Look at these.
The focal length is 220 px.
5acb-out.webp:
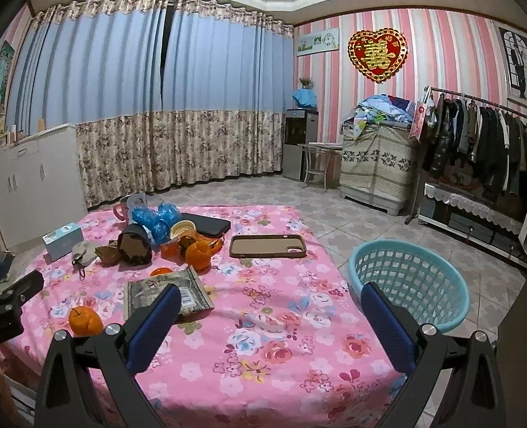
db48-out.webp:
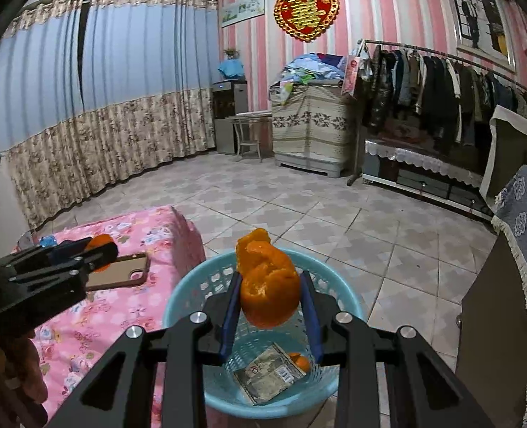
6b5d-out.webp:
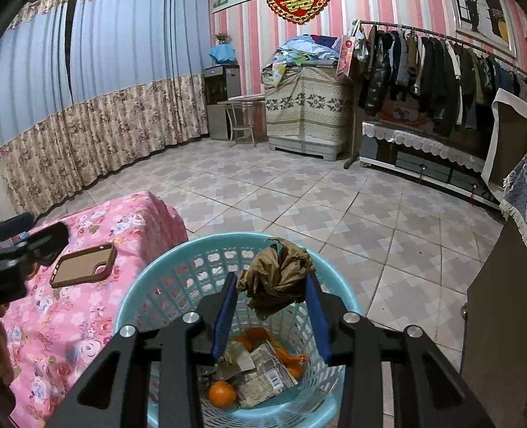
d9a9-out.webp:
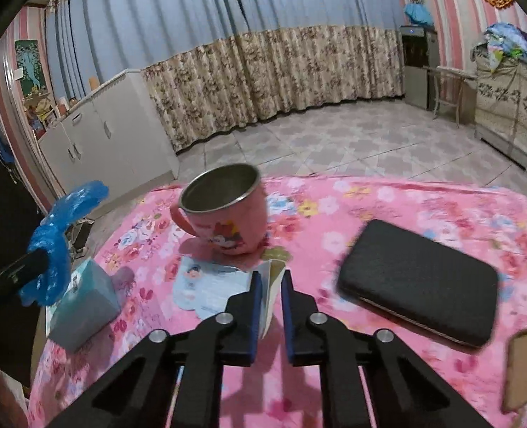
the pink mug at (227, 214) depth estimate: 16.4 cm
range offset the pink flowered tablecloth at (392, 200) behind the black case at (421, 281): 8.5 cm
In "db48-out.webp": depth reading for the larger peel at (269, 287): 9.6 cm
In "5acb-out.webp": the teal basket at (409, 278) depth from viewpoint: 40.0 cm
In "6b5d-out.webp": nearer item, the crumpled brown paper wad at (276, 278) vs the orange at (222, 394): The crumpled brown paper wad
